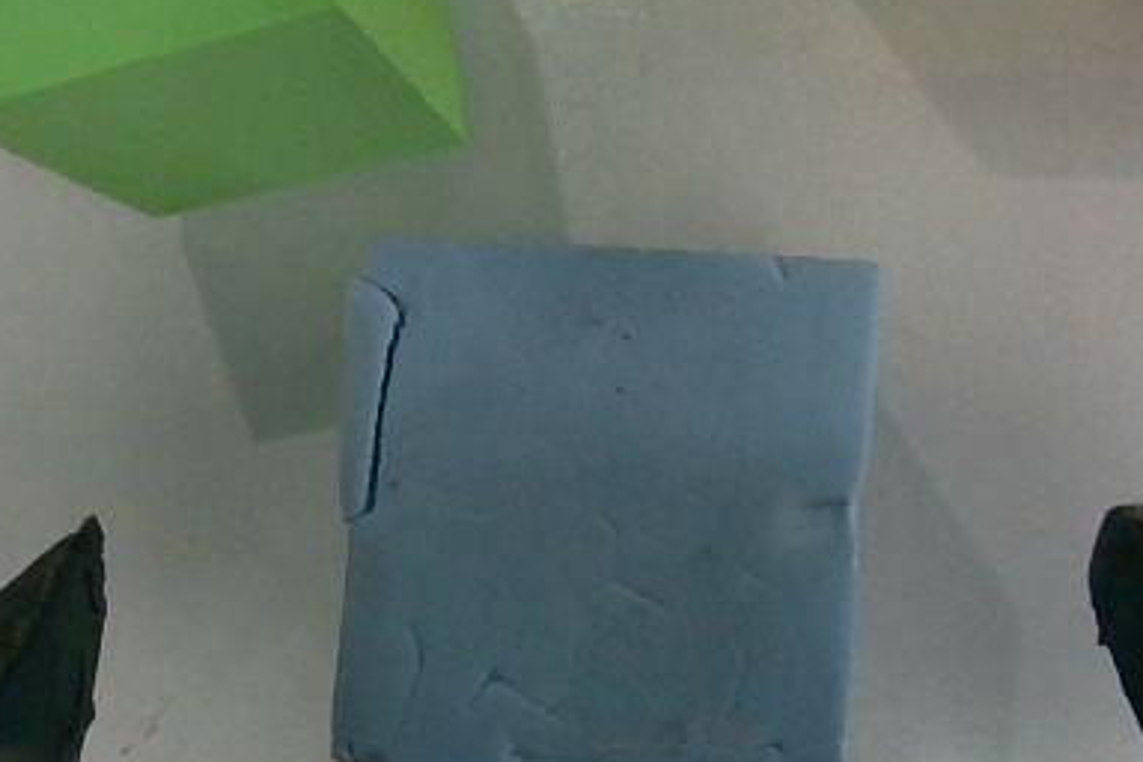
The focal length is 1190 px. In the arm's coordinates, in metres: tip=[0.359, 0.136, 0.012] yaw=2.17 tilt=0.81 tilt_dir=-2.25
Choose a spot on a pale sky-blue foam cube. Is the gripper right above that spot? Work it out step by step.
Pale sky-blue foam cube: pixel (605, 540)
Spot straight below the gripper: (595, 554)
Offset right in the image: about 0.001 m
Offset up in the image: about 0.002 m
Image right, in the arm's axes = (cos(yaw), sin(yaw)) = (cos(2.17), sin(2.17)) = (-0.564, 0.826)
Image up, in the arm's axes = (-sin(yaw), cos(yaw)) = (-0.826, -0.564)
Move = offset right * image right + offset up * image up = 0.001 * (-0.564, 0.826) + 0.002 * (-0.826, -0.564) = (-0.002, 0.000) m
Goal = tip + move = (0.359, 0.136) + (-0.002, 0.000) = (0.357, 0.136) m
Distance to move = sqrt((-0.002)^2 + 0.000^2) = 0.002 m
Lined up (within 0.02 m)? 0.002 < 0.02, so yes
